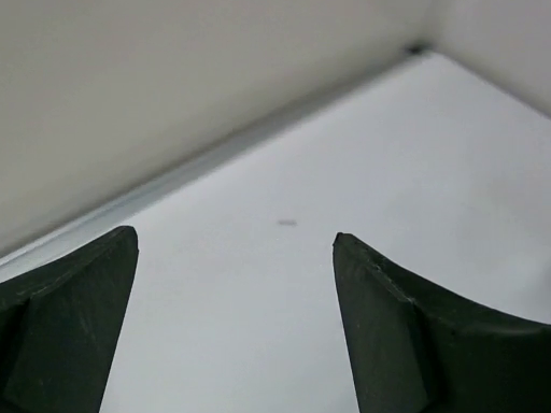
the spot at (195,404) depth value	46.6 cm
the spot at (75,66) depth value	46.1 cm
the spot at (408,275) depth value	10.3 cm
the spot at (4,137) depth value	46.2 cm
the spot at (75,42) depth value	44.2 cm
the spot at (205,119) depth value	68.1 cm
